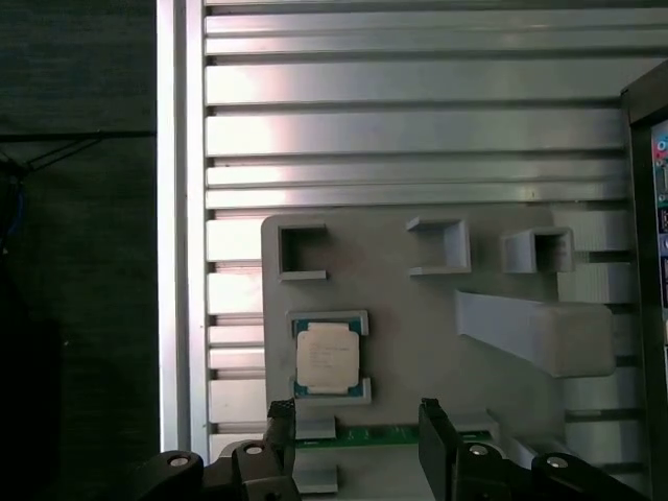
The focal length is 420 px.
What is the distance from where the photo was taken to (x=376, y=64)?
318mm

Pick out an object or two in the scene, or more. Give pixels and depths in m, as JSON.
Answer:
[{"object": "grey fixture tray", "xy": [419, 335], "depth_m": 0.302}, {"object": "cpu", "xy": [328, 356], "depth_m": 0.286}]

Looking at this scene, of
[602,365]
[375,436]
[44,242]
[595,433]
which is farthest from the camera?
[44,242]

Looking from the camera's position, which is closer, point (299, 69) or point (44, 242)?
point (299, 69)

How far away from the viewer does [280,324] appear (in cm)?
30.2

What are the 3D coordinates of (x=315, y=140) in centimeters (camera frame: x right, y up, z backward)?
(-1.2, 8.7, -31.5)

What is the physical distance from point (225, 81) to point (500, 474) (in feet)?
1.02

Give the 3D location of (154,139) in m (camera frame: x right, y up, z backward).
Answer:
(-0.502, 0.328, -1.170)

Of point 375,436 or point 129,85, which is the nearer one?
point 375,436

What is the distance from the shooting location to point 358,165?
0.32 meters

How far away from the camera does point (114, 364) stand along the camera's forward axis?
1127 millimetres

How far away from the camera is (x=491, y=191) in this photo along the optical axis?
12.35 inches

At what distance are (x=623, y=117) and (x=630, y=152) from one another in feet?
0.10

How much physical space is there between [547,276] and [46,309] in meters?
1.27

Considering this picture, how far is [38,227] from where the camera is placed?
115.4cm

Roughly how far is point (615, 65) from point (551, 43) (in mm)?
52

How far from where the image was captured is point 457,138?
1.035 feet

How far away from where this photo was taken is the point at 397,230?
1.004 feet
